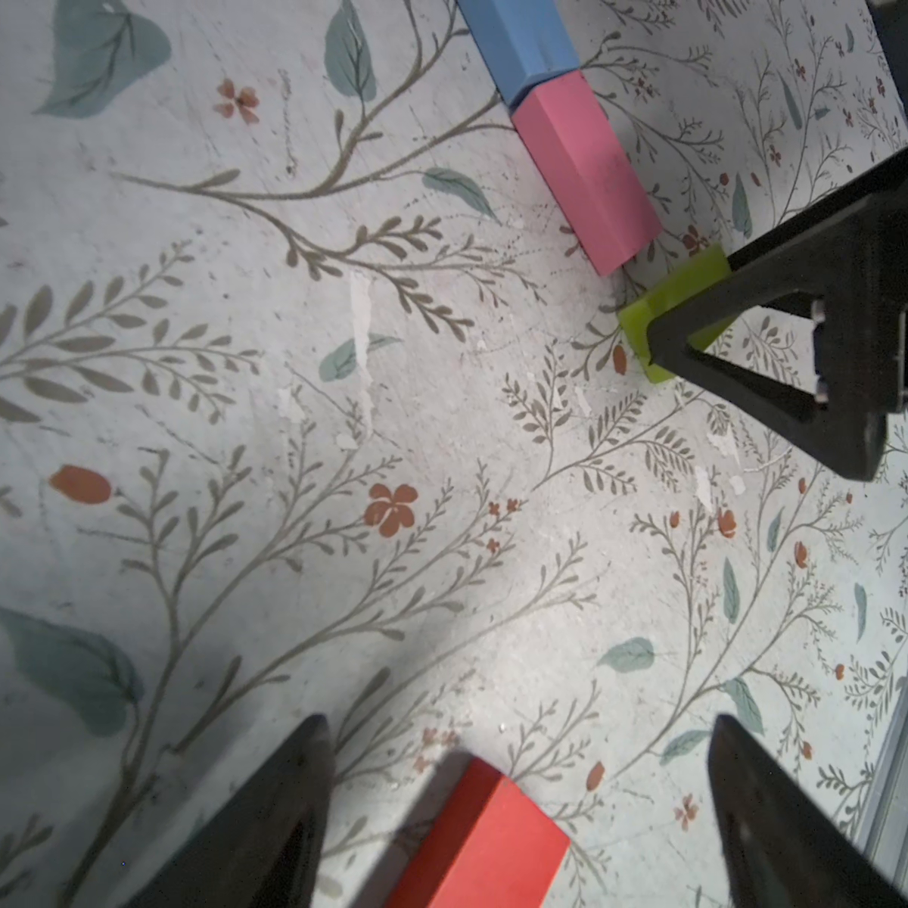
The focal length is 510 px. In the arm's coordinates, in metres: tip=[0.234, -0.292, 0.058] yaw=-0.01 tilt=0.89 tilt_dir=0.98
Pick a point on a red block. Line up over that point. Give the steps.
Red block: at (484, 841)
Spot straight below the gripper: (423, 699)
Error right in the picture ≈ 0.010 m
Error up in the picture ≈ -0.027 m
Picture right, in the arm's axes = (cos(yaw), sin(yaw)) = (cos(-0.01), sin(-0.01)) = (1.000, -0.010)
Picture up, in the arm's axes = (-sin(yaw), cos(yaw)) = (0.010, 1.000)
Move = error right × picture right + error up × picture up = 0.010 × (1.000, -0.010) + (-0.027) × (0.010, 1.000) = (0.010, -0.027) m
New position = tip + move = (0.234, -0.292) + (0.010, -0.027) = (0.244, -0.319) m
Distance to move = √(0.010² + (-0.027)²) = 0.029 m
Already lined up (within 0.02 m)? 0.029 ≥ 0.02, so no
